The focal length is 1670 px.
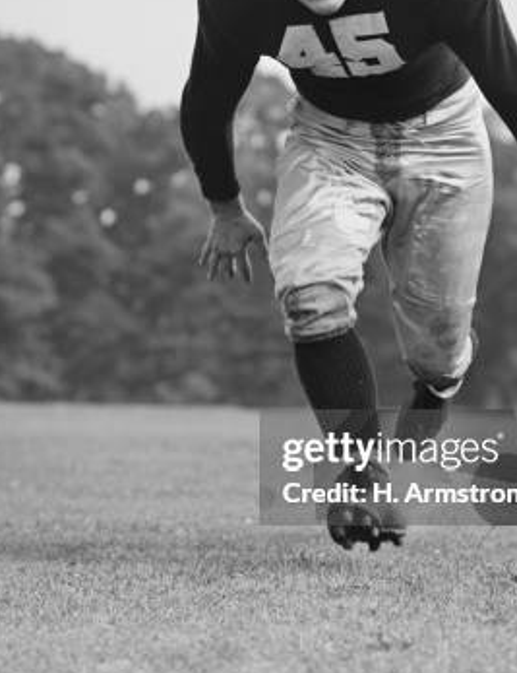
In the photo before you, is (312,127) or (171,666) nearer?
(171,666)

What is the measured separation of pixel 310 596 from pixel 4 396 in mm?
46675

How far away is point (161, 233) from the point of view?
56.6 meters

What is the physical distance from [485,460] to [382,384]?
145ft

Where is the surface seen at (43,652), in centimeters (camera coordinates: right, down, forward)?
(-52, 77, 412)

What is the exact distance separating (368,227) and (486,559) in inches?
56.6

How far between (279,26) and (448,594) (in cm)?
204

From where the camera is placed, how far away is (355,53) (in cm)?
584

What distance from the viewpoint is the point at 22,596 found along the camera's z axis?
517cm

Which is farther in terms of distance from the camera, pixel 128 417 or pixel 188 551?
pixel 128 417

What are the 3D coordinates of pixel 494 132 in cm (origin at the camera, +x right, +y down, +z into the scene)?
(748, -644, 5246)

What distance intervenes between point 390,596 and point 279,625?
2.41 feet

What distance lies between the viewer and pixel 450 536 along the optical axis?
7.64 metres

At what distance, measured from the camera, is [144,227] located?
5889 centimetres

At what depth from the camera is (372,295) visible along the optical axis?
175 ft

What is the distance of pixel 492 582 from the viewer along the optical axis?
5609 mm

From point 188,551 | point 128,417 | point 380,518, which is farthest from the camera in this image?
point 128,417

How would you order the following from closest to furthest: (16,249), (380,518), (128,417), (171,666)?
(171,666)
(380,518)
(128,417)
(16,249)

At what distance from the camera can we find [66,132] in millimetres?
57278

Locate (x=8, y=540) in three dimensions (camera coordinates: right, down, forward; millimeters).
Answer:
(-1102, 896, 7420)

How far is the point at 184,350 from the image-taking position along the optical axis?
55.8 m

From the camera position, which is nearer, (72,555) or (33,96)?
(72,555)

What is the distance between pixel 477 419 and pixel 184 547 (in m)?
3.14
